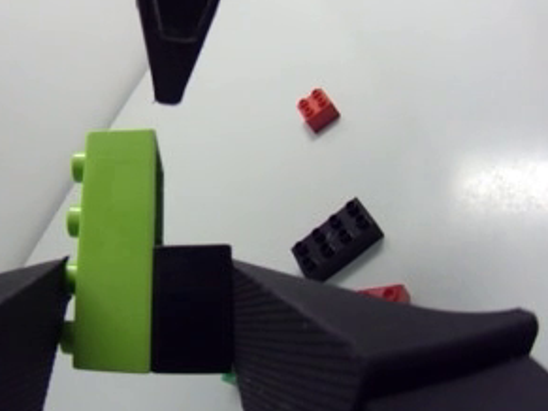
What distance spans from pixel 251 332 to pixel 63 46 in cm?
78.0

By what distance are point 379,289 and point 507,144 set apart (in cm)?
14.0

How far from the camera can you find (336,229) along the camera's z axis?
31.1cm

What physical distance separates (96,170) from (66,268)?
27 millimetres

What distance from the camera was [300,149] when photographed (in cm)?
41.2

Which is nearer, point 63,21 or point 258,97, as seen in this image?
point 258,97

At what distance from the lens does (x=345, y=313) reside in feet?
0.214

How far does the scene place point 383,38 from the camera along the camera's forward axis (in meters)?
0.425

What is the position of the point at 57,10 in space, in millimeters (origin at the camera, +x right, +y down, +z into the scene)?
(-395, -372, 674)

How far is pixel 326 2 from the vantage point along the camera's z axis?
535 millimetres

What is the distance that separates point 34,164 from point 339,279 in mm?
594

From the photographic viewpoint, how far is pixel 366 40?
443mm

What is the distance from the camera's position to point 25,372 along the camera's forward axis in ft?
0.216

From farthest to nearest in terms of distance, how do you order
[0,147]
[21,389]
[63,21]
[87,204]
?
[63,21], [0,147], [87,204], [21,389]

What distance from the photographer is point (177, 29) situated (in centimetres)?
13.8

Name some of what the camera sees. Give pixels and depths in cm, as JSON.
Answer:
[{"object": "black brick", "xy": [193, 308], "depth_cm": 10.0}, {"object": "lime brick", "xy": [119, 247], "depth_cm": 10.0}]

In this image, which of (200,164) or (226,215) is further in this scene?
(200,164)

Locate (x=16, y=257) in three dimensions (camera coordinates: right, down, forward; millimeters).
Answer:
(-437, 101, 640)
